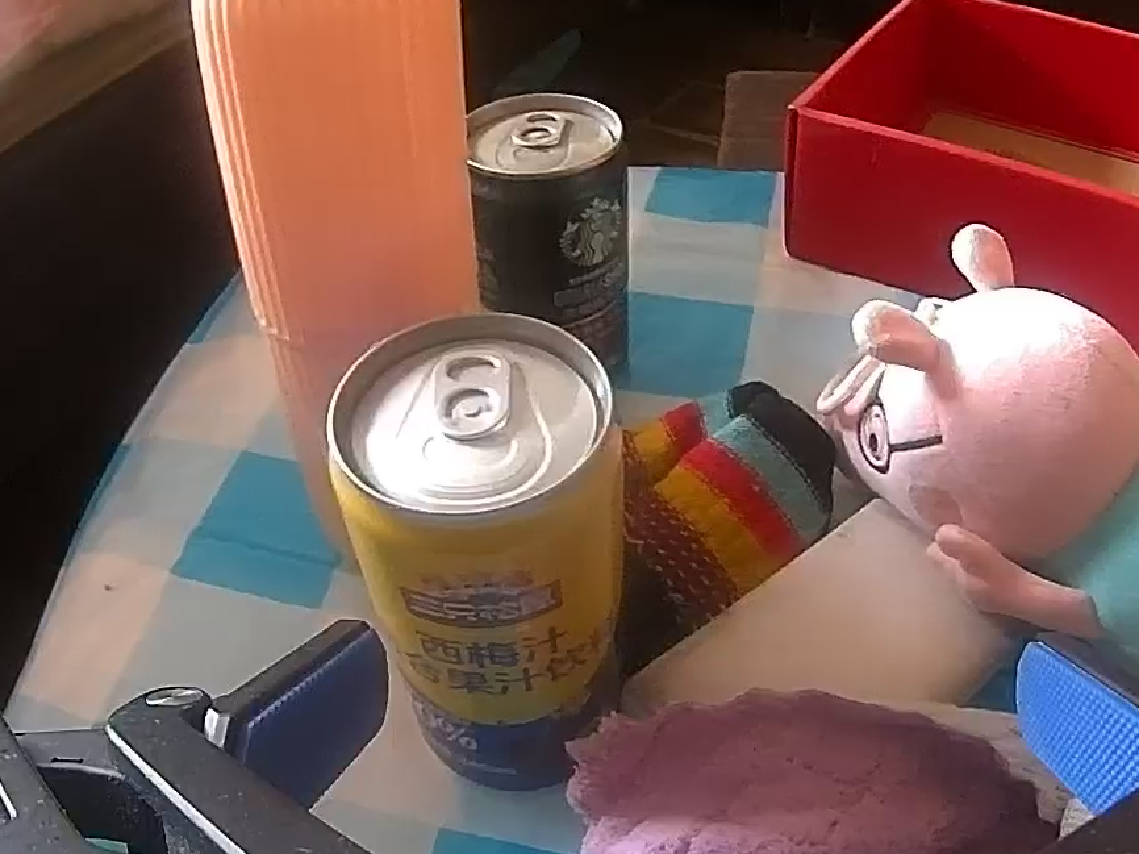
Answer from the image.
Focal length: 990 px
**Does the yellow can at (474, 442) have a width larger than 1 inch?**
yes

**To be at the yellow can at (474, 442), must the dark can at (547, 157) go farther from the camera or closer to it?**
closer

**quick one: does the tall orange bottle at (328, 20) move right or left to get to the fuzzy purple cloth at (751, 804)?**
right

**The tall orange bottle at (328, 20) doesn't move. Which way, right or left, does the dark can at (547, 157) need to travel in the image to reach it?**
left

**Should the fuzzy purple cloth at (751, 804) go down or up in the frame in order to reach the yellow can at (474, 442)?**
up

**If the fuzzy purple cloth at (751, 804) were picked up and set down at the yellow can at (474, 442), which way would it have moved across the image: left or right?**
left

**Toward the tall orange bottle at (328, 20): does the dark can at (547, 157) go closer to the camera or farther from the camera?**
closer

